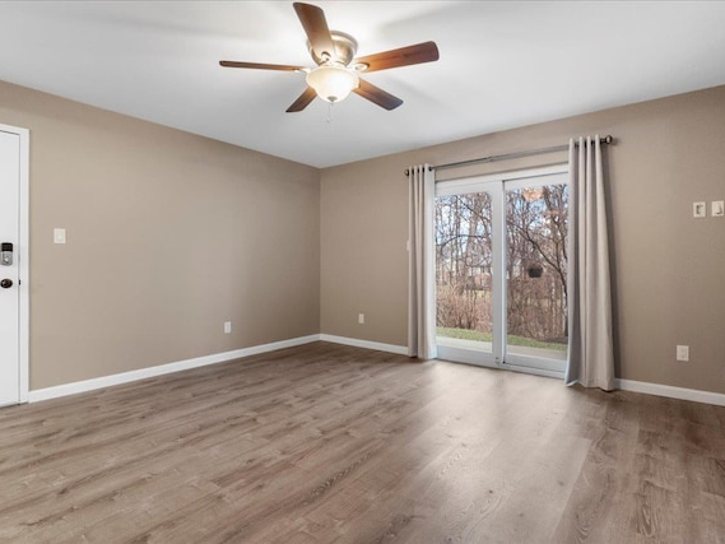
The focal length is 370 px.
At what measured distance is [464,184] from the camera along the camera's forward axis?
4.31 metres

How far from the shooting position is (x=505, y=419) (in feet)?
8.80

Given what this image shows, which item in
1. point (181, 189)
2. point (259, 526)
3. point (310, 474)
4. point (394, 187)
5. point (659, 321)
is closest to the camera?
point (259, 526)

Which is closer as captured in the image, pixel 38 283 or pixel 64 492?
pixel 64 492

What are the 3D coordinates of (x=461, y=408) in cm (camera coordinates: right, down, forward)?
(78, 107, 291)

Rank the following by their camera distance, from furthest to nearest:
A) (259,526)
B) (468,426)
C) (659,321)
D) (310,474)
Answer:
(659,321) > (468,426) > (310,474) > (259,526)

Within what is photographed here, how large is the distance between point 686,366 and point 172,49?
457 cm

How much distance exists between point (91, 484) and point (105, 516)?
346 mm

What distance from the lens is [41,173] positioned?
10.3 feet

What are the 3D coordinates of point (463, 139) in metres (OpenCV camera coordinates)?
(1.16, -1.52, 4.24)

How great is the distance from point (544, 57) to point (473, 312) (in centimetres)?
261

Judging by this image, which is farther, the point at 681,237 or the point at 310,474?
the point at 681,237

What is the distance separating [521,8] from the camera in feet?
6.76

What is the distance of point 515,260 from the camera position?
3.97 metres

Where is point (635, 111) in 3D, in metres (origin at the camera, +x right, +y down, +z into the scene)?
(2.41, -1.42, 3.22)

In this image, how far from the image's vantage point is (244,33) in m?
2.31

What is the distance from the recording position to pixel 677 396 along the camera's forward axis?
3.03 meters

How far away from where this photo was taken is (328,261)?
5.53 meters

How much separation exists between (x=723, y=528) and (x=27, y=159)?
16.1 ft

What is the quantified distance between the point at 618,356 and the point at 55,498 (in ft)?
13.3

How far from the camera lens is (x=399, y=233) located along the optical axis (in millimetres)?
4764

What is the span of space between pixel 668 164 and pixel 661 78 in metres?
0.71

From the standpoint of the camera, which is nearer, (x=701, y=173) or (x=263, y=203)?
(x=701, y=173)
